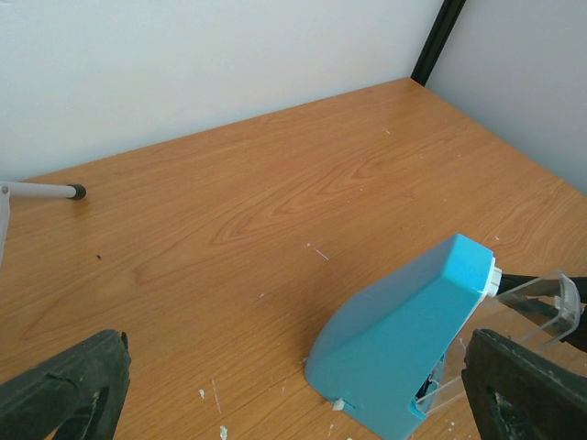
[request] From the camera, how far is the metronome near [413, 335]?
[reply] 9.2 in
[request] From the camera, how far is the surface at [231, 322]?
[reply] 14.4 in
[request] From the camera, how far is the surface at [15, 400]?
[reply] 2.3 in
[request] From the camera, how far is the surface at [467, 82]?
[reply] 29.5 in
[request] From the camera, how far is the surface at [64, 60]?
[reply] 15.2 in
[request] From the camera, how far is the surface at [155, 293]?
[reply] 14.6 in
